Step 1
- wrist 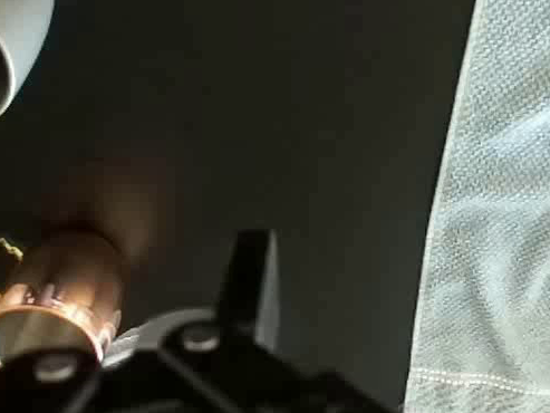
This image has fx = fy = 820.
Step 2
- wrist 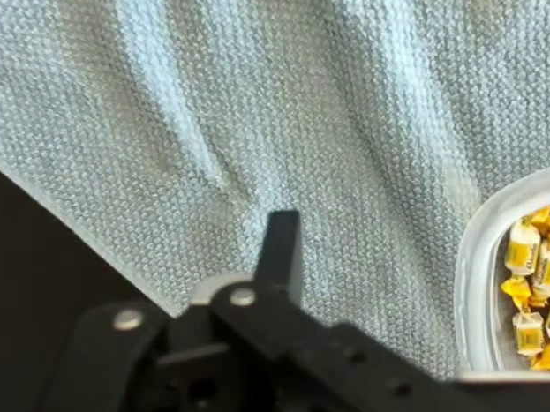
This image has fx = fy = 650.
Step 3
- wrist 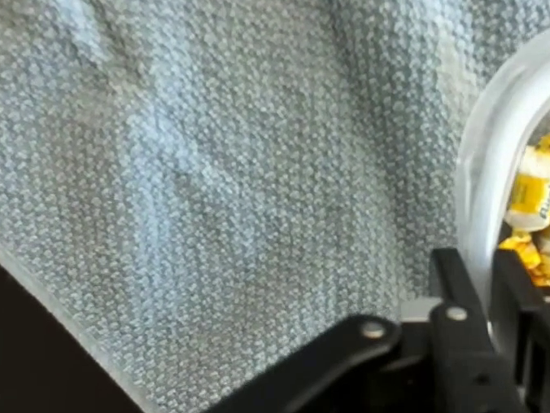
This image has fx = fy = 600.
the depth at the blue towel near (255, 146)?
8.6 in
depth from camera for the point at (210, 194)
8.8 in
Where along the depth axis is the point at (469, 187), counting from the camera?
6.2 in
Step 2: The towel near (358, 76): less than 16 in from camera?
yes
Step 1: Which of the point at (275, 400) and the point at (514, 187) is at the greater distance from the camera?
the point at (514, 187)
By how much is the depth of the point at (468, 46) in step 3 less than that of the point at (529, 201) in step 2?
2.3 in
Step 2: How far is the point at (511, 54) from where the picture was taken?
11.2 in
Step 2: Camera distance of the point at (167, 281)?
14.7 in
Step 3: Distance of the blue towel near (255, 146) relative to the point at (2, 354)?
5.4 in
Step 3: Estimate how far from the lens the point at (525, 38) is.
7.5 in
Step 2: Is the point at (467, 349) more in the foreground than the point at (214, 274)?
yes
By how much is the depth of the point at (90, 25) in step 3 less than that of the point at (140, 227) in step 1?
17.6 in
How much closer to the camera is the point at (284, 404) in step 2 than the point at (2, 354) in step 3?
6.3 in
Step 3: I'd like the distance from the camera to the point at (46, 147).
9.1 in
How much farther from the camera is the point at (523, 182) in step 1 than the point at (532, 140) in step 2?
11.3 in
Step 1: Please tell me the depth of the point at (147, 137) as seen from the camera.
23.9 in
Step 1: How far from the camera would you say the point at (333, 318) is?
27.5 in
